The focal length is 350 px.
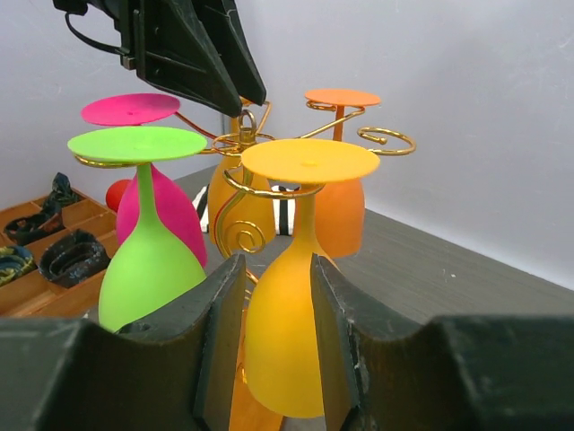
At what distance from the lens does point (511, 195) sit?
0.648 metres

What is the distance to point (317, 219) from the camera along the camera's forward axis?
0.375 meters

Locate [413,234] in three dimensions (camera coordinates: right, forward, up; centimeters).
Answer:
(28.0, 75.3, -3.3)

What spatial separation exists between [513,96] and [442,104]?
11.7 centimetres

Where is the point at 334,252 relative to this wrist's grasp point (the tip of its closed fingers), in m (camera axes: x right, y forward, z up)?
(0.060, 0.245, -0.019)

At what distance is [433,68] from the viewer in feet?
2.156

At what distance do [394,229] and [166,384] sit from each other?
76.0 centimetres

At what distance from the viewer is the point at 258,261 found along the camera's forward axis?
26.13 inches

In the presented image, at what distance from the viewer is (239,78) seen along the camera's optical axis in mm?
278

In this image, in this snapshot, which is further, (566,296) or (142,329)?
(566,296)

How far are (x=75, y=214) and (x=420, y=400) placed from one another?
2.743 ft

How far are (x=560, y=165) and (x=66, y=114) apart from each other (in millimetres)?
957

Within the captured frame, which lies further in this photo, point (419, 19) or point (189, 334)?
point (419, 19)

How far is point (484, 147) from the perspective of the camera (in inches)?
25.55

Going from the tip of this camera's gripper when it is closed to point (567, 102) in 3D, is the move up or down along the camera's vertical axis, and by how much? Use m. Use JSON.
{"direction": "up", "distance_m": 0.202}

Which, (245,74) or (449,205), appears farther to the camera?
(449,205)

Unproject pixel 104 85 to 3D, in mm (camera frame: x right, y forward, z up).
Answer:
(-401, 788, 302)

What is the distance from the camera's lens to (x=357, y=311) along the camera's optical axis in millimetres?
85

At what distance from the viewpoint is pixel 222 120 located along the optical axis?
1.079 meters

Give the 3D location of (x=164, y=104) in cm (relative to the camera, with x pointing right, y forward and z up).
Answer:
(-9.8, 29.3, 9.6)

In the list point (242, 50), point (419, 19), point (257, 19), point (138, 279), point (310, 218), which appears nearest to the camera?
point (310, 218)

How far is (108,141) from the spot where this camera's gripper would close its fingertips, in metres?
0.128

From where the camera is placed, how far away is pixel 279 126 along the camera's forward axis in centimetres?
96.4

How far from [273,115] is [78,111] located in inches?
18.49

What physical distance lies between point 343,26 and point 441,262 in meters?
0.526

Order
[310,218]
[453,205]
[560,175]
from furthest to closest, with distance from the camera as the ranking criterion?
[453,205] > [560,175] > [310,218]

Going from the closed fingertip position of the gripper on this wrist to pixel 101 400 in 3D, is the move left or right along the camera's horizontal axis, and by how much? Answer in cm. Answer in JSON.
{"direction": "left", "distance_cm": 1.8}
